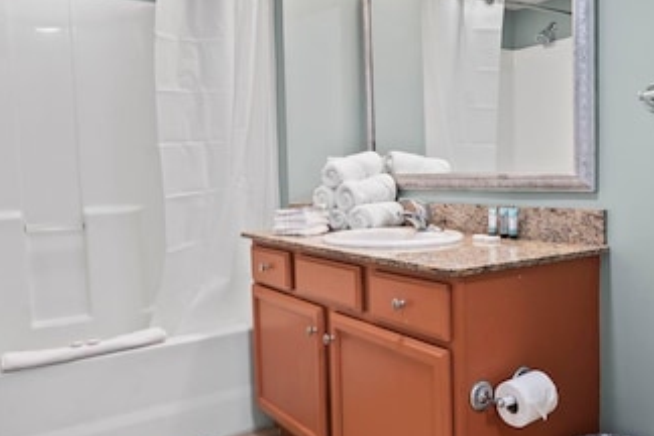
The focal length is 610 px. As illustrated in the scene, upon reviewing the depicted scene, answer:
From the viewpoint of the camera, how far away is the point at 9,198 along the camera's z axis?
9.17 ft

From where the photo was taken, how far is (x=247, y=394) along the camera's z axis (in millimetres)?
2516

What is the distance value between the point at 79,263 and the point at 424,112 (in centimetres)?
171

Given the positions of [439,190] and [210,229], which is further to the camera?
[210,229]

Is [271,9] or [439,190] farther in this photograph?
[271,9]

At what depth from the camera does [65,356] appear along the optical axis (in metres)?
2.22

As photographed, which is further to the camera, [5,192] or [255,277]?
[5,192]

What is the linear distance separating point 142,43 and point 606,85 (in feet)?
7.08

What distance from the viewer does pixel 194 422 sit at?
2425mm

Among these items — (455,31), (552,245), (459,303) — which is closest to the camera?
(459,303)

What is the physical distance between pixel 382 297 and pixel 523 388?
43 cm

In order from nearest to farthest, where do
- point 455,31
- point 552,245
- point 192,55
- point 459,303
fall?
point 459,303 → point 552,245 → point 455,31 → point 192,55

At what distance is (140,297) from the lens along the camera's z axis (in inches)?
118

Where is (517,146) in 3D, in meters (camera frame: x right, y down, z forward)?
(0.60, -0.23, 1.85)

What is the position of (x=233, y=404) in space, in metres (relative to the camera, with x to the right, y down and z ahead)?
(-0.35, 0.74, 2.49)

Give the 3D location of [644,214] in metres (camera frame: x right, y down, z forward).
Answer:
(0.83, -0.01, 1.50)

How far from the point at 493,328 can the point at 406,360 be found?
248mm

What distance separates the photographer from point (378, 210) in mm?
2228

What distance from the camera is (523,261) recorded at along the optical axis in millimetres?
1410

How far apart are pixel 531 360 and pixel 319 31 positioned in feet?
5.64

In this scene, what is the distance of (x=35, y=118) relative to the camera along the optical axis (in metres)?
2.83

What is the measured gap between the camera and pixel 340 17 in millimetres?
2645

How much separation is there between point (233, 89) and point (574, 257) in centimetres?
159
